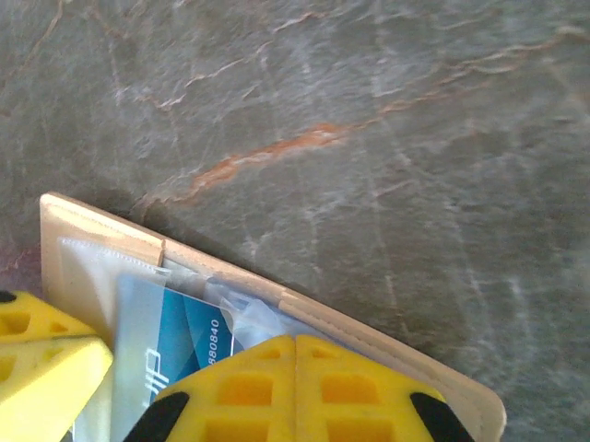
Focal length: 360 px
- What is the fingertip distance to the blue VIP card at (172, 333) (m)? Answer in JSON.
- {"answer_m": 0.04}
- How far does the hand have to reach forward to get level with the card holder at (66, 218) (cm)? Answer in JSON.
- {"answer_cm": 5}
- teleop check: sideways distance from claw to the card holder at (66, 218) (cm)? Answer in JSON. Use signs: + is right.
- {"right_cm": -9}
